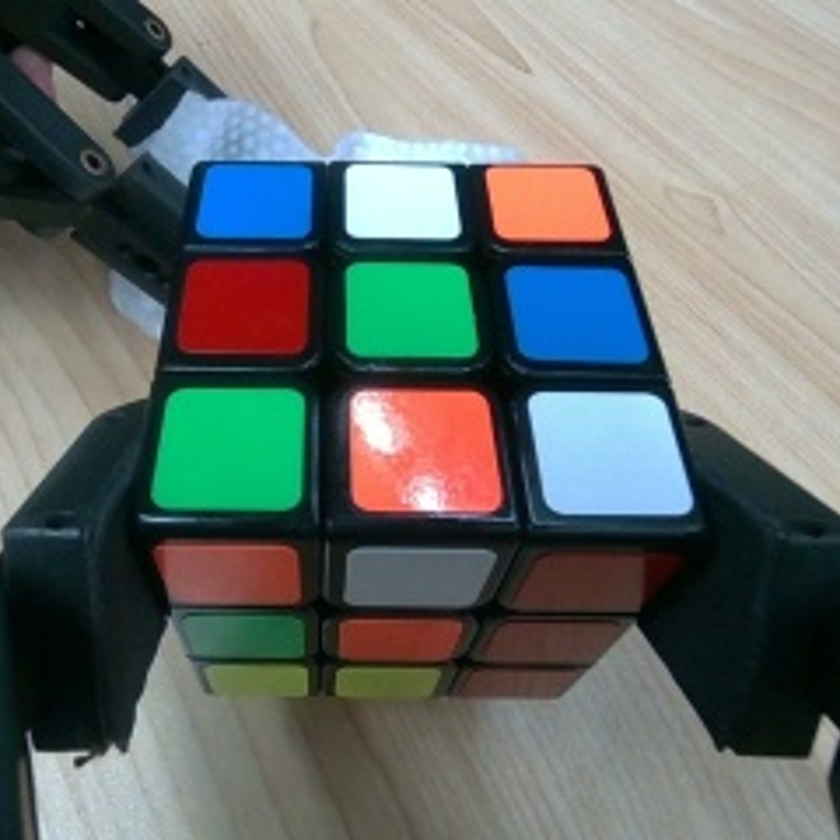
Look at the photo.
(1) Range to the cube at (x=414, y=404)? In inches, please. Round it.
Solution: 3
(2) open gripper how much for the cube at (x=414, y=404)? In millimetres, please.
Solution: 49
